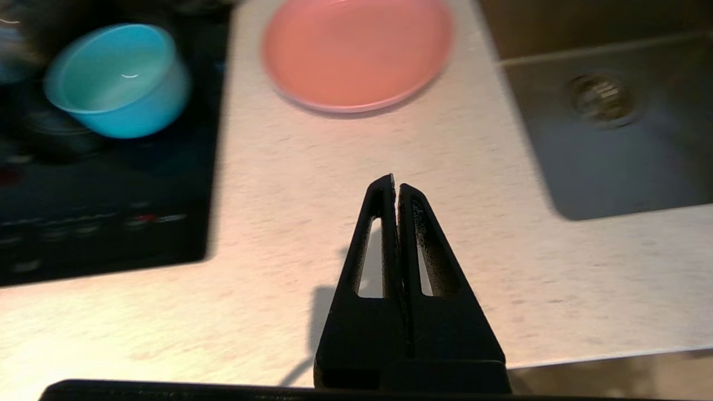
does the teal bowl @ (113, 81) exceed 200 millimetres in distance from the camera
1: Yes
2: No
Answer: 1
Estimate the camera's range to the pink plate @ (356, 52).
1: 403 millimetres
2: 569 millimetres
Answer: 1
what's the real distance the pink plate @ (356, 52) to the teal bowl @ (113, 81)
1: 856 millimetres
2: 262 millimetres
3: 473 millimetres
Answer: 2
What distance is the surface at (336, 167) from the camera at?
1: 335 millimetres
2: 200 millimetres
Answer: 1
